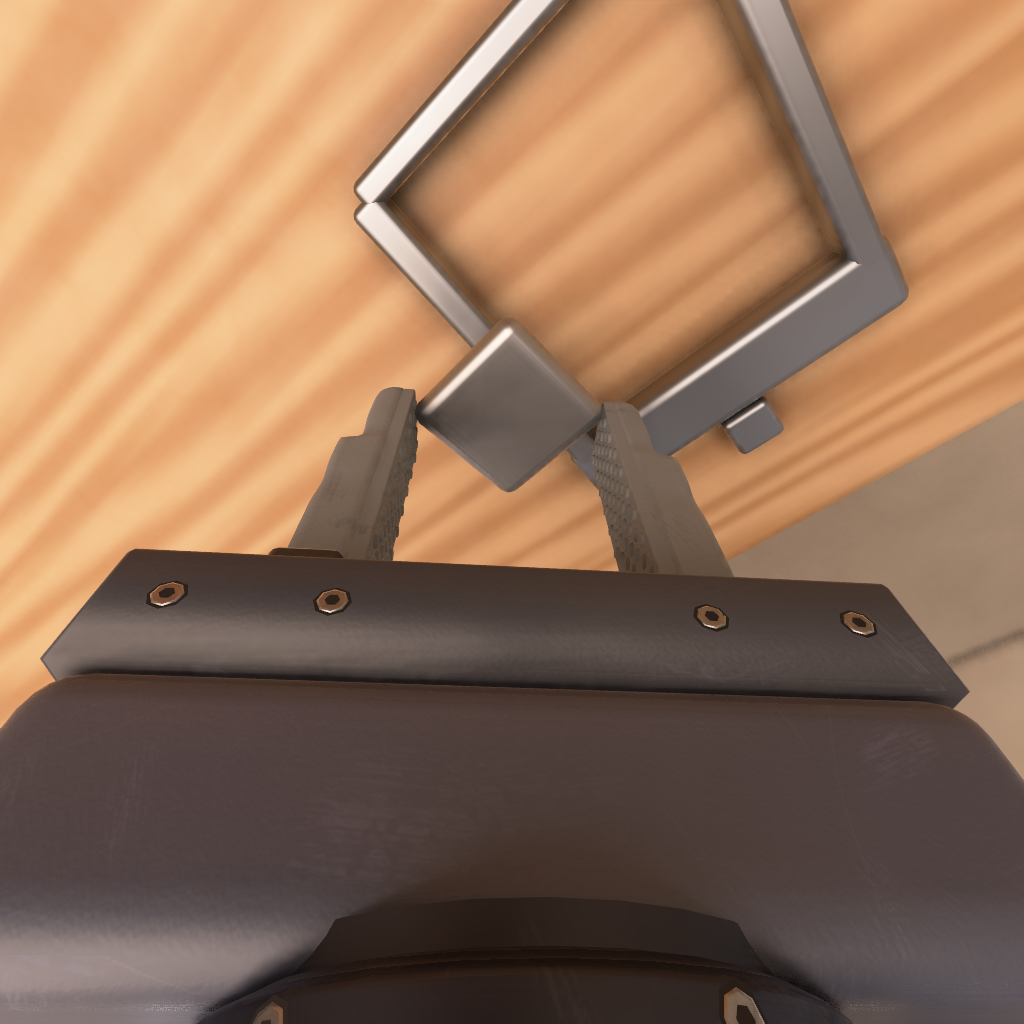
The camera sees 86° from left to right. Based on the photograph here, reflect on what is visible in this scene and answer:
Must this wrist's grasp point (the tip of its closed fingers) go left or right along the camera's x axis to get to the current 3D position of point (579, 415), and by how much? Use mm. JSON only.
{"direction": "right", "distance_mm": 20}

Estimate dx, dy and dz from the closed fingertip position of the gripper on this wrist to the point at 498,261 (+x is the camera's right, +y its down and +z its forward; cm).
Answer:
(-0.4, -6.6, 3.9)

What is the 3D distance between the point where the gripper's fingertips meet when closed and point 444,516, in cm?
11.7

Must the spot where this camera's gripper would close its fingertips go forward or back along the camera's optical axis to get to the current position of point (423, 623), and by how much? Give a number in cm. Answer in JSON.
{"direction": "back", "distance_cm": 9.3}

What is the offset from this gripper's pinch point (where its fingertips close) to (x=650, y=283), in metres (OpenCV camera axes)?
(0.054, -0.061, 0.044)

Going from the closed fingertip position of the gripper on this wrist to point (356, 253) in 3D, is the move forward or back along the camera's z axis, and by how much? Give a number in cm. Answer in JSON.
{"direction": "forward", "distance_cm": 3.7}

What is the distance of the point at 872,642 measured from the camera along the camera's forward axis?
0.239 ft

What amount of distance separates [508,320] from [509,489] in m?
0.050

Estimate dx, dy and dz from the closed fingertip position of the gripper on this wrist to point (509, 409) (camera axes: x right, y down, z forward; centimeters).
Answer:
(0.1, -0.3, -1.2)

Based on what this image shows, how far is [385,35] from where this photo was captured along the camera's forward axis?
6.41 inches

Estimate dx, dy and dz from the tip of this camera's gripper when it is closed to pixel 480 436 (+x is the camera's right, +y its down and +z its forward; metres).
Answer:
(-0.008, 0.004, -0.007)

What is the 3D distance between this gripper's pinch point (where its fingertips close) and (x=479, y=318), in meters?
0.058

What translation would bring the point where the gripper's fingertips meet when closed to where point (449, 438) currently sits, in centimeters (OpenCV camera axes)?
(-1.6, 0.5, -0.7)

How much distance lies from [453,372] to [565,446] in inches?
1.50

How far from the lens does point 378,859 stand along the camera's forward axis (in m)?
0.047

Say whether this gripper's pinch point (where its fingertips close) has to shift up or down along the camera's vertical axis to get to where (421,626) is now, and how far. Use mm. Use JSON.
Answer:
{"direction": "down", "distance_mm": 40}

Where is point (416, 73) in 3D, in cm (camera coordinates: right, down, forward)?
(-2.9, -13.5, 16.8)

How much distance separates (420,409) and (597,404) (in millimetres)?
49

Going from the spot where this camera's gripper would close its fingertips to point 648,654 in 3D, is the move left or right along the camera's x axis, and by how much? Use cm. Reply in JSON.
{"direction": "right", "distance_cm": 1.8}

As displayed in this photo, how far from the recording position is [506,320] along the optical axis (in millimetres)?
138
